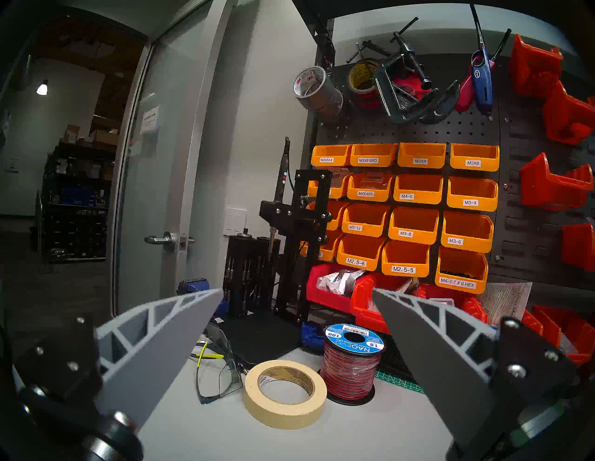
Question: How far is the spot at pixel (420, 370) from me, looking through this camera in centimeters? Number only.
Answer: 7.3

Question: Which is at a greater distance from the camera, the spot at pixel (503, 118) or the spot at pixel (329, 12)?
Answer: spot at pixel (329, 12)

Question: Estimate the distance between the camera and the spot at pixel (173, 67). Answer in centimeters. Number only.
Answer: 112.0

Question: Work out whether the spot at pixel (271, 287) or the spot at pixel (191, 46) is the more distant one.
Answer: spot at pixel (191, 46)

Question: Say how far the spot at pixel (168, 159) is from the spot at pixel (420, 370). Answer in centimeters. Number only.
Answer: 126.9

Question: Camera distance of the spot at pixel (168, 159) in centimeters? Number only.
Answer: 106.1

